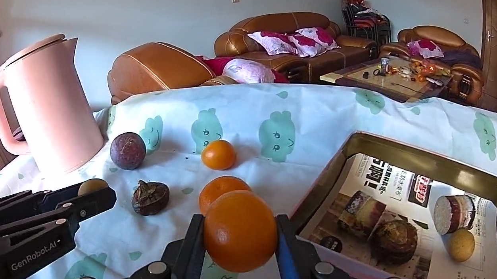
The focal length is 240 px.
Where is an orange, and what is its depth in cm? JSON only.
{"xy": [240, 230], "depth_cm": 9.9}
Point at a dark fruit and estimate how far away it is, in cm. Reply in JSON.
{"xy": [128, 151], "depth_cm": 28.5}
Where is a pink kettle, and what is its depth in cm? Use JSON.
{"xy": [57, 123], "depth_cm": 29.7}
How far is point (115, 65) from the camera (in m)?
1.429
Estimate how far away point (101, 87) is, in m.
1.973
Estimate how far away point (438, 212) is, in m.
0.158
